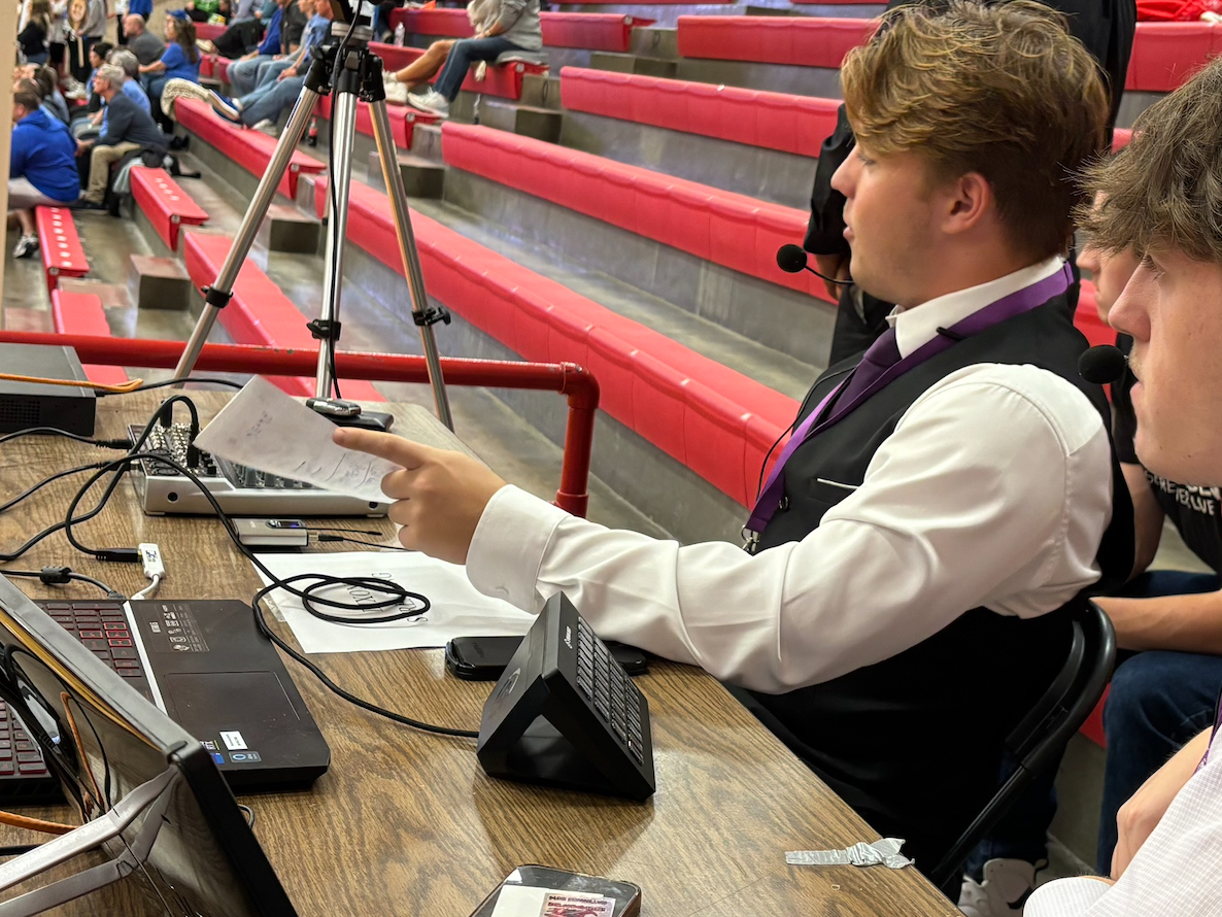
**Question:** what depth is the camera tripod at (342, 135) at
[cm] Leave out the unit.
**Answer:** 255.5

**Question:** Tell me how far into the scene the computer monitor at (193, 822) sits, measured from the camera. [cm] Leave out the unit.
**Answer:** 96.4

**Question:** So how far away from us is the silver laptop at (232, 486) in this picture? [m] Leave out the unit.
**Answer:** 1.994

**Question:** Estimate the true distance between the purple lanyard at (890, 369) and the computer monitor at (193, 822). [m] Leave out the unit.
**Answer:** 0.932

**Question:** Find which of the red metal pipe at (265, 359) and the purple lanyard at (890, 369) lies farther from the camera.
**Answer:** red metal pipe

